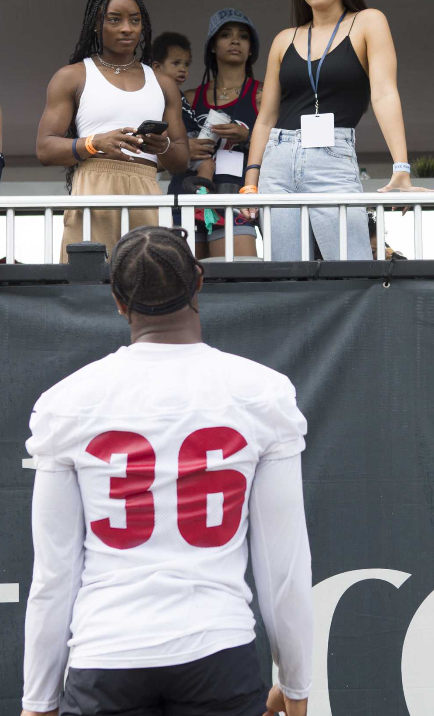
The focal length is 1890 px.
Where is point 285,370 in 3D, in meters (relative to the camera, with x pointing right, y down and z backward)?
(0.21, 0.04, -5.90)

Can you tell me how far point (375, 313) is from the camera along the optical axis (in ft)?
19.2

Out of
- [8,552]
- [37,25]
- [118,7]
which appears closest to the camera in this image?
[8,552]

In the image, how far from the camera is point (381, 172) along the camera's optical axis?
52.2 feet

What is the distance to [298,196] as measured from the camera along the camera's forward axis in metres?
5.86

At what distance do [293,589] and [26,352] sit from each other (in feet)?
8.44

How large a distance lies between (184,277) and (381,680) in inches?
97.5

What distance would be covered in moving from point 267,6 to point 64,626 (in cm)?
1074

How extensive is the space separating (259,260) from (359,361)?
1.52ft

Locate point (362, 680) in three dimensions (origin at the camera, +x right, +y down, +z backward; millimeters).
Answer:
(431, 955, -5609)

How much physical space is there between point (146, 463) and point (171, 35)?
20.5ft

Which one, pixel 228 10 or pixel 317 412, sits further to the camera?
pixel 228 10

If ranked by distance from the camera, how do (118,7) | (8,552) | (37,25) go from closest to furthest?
(8,552) < (118,7) < (37,25)

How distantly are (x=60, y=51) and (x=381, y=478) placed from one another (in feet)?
28.1

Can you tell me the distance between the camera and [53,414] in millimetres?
3290

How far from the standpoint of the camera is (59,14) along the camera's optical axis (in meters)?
13.3

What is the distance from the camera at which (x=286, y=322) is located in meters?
5.91

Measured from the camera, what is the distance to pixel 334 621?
567 centimetres

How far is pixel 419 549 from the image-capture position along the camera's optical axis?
5.70 metres

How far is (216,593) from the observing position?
320 cm

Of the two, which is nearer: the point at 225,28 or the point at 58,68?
the point at 225,28

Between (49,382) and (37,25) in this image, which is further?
(37,25)

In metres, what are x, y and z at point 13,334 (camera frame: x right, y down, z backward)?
(-0.63, -0.07, -5.85)
